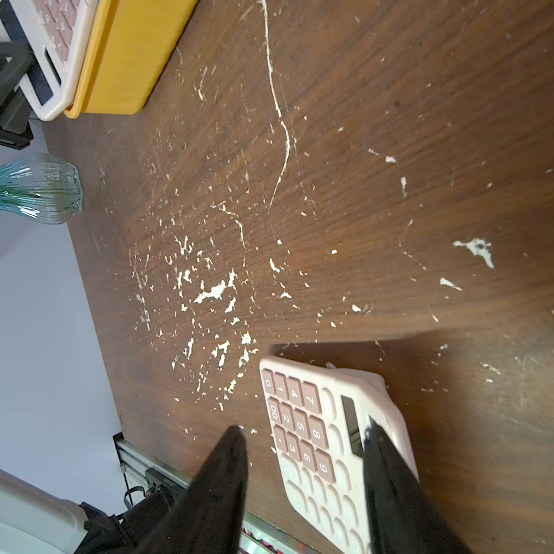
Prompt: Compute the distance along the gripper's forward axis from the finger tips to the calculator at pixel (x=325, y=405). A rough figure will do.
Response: 0.07 meters.

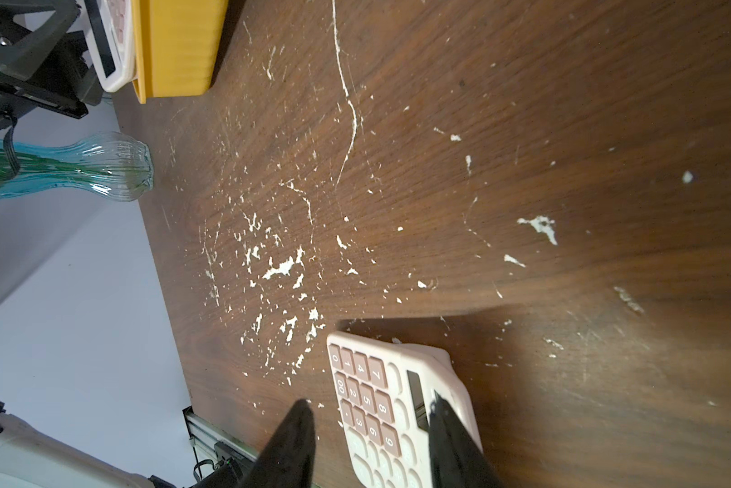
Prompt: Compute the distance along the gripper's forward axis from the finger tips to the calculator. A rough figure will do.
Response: 0.07 meters.

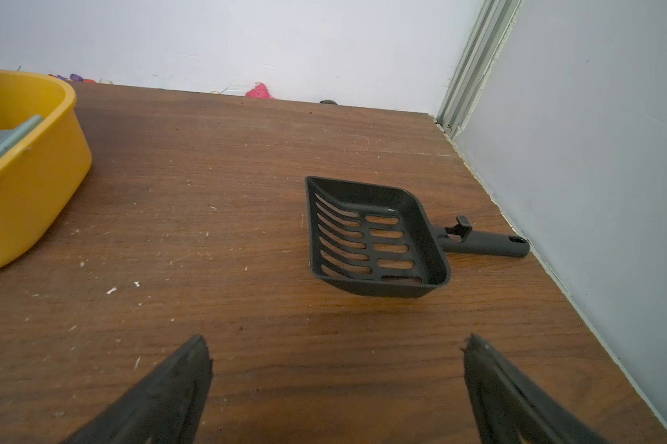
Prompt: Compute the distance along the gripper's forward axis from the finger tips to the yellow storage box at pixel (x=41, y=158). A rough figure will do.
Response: 0.11 meters.

